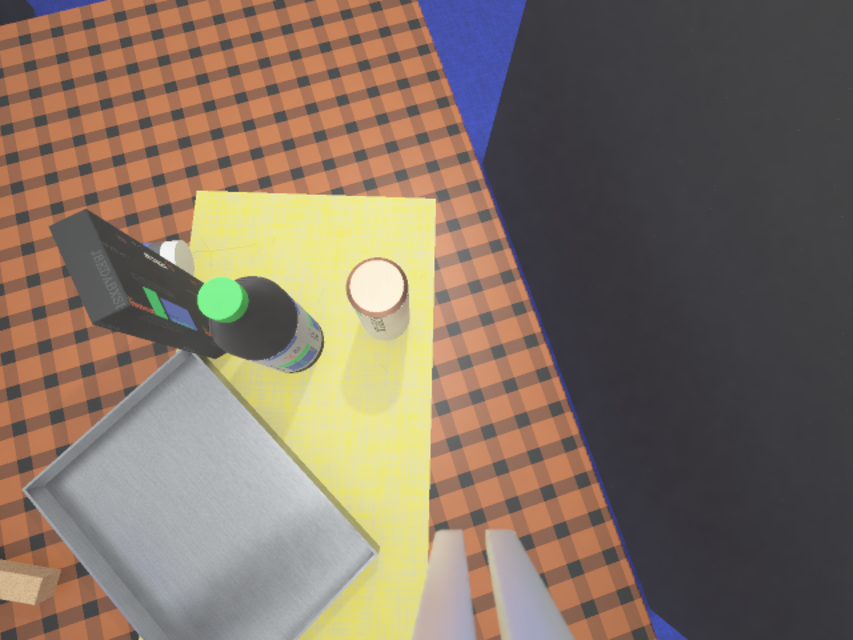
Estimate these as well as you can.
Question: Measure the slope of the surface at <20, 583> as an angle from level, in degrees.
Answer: 0 deg.

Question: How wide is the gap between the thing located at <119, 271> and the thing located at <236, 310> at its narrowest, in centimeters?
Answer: 2.5 cm.

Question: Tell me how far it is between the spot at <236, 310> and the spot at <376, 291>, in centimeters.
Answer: 11.7 cm.

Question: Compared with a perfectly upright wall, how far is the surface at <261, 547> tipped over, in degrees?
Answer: 90 deg.

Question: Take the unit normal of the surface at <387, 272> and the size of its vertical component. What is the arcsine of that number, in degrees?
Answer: 89 deg.

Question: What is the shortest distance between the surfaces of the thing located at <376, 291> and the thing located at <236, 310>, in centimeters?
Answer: 4.5 cm.

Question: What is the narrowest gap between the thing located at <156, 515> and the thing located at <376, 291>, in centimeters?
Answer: 14.3 cm.

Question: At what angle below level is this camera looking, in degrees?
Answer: 79 deg.

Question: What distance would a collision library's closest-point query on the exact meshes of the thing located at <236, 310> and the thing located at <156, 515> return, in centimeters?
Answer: 4.3 cm.

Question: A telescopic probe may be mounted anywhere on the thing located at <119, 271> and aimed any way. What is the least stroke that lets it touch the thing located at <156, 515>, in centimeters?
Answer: 0.5 cm.

